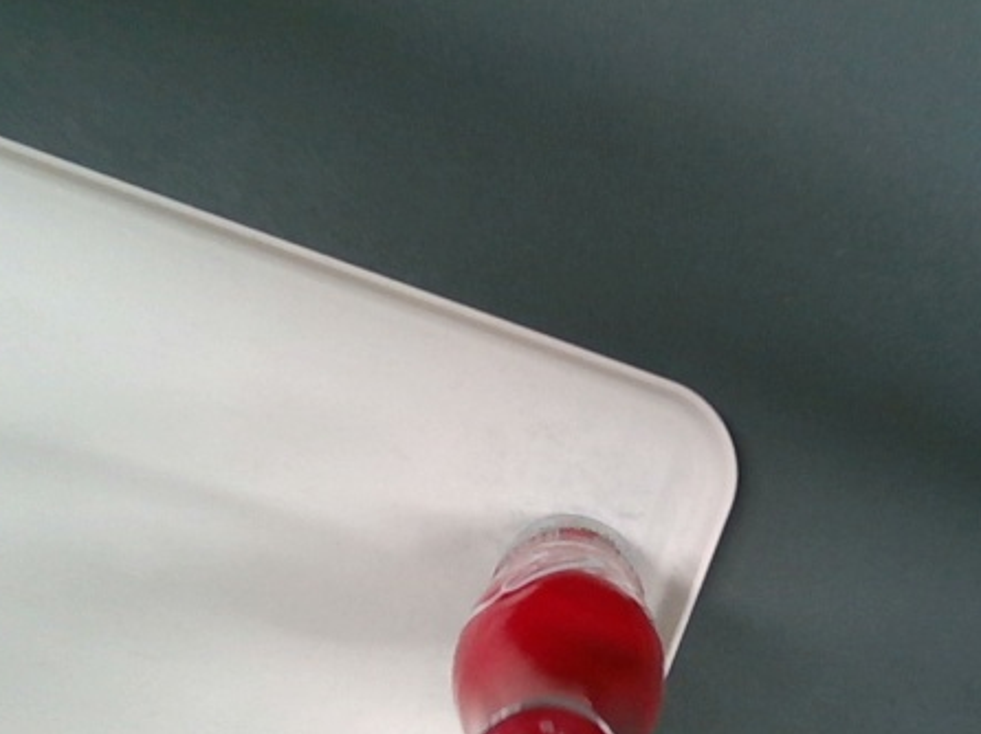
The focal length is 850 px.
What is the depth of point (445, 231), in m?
0.308
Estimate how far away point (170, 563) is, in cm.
31.1
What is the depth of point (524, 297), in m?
0.310
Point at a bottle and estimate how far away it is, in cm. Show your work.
Position in the image: (557, 662)
Opposite edges: (458, 707), (658, 707)
Size in pixels = 658 - 458 = 200 px
True size ≈ 4.8 cm
Distance = focal length * true size / size in pixels = 850 * 4.8 / 200 = 20.4 cm
